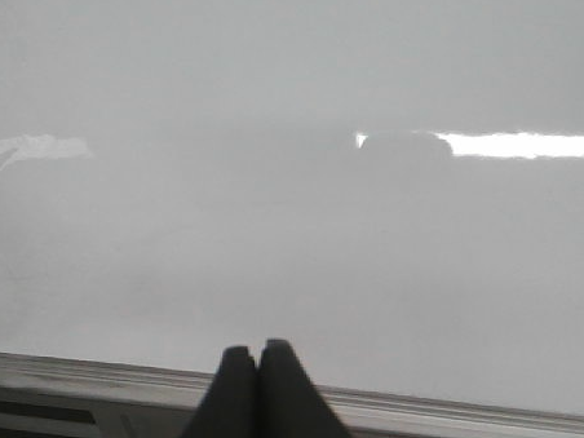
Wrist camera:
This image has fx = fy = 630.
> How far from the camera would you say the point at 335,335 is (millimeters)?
302
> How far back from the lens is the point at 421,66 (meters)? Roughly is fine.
0.27
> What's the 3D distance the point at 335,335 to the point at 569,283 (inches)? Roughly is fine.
4
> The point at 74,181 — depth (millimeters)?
316
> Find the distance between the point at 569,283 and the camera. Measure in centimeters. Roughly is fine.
28
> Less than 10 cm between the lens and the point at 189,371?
No
